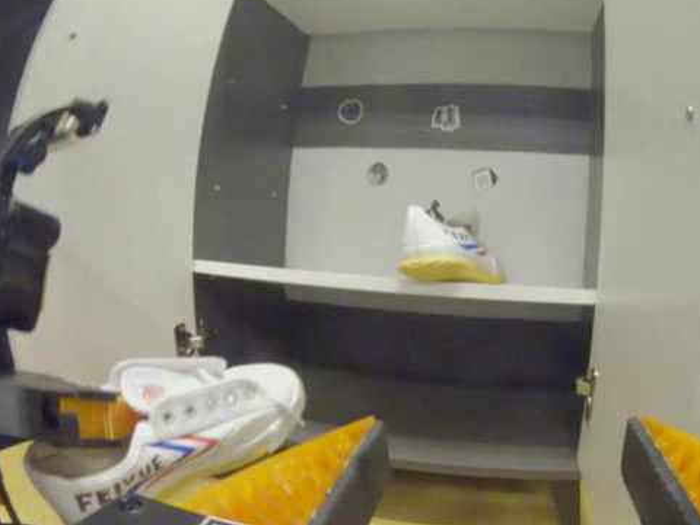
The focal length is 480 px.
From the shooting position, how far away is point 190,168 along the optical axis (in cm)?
52.9

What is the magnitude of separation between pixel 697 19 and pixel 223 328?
609mm

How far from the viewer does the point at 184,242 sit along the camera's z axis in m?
0.53

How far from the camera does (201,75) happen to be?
20.13 inches

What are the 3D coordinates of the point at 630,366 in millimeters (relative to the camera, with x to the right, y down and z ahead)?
(174, 80, 253)

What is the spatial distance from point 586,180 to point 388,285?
389mm

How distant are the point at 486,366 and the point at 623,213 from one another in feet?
1.36

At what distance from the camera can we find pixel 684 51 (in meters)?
0.17

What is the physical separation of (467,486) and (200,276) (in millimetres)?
444

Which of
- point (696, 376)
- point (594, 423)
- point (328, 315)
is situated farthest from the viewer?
point (328, 315)

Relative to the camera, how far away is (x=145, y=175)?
1.497ft

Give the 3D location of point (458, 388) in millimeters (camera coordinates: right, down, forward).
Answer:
(140, 198, 609)

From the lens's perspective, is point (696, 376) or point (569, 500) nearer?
point (696, 376)

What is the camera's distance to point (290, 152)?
2.601ft

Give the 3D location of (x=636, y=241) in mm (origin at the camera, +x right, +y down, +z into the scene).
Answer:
(185, -15, 263)

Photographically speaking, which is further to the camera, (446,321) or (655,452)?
(446,321)

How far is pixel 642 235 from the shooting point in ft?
0.82

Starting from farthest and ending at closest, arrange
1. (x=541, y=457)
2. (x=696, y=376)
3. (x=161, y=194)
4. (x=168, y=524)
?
(x=161, y=194), (x=541, y=457), (x=696, y=376), (x=168, y=524)

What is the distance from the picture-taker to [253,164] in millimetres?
679

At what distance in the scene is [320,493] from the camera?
0.11m

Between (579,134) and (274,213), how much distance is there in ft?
1.65

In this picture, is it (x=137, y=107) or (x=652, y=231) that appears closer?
(x=652, y=231)

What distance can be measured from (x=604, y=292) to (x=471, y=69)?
19.90 inches
